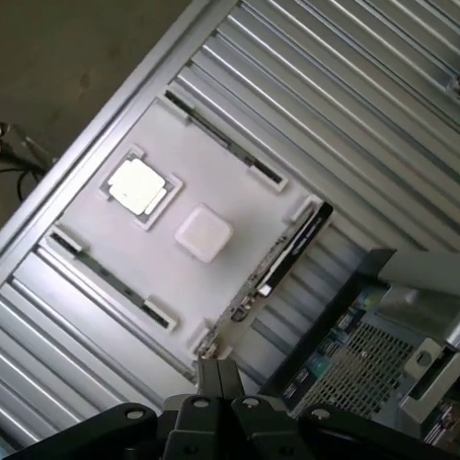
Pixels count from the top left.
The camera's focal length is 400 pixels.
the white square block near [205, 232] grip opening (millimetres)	27
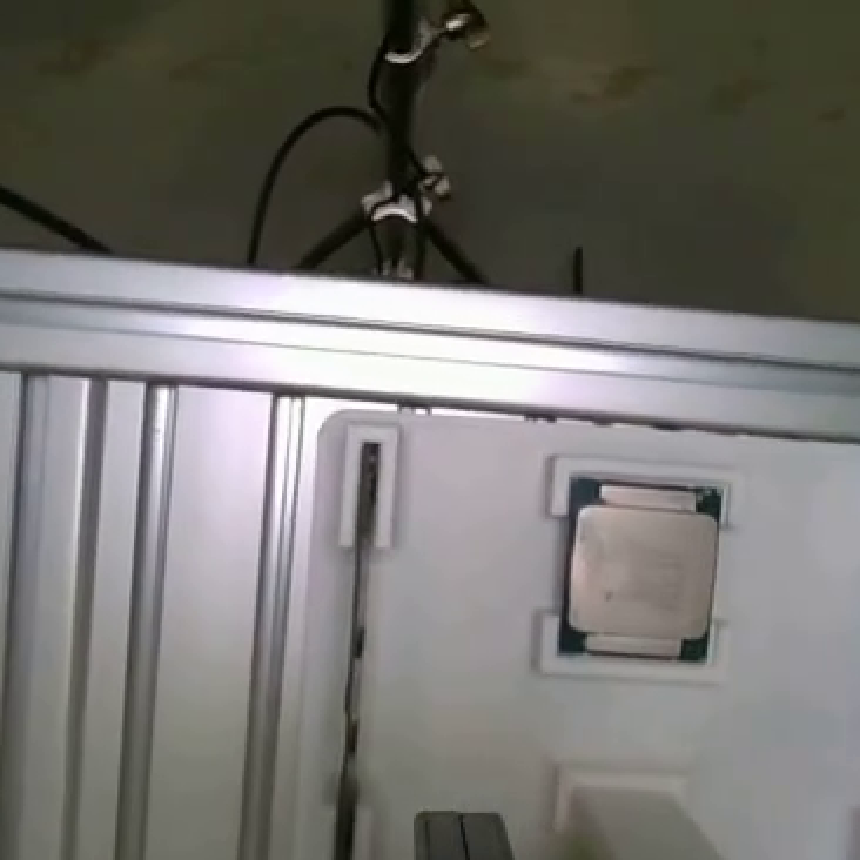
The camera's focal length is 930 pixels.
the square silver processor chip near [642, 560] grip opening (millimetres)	42
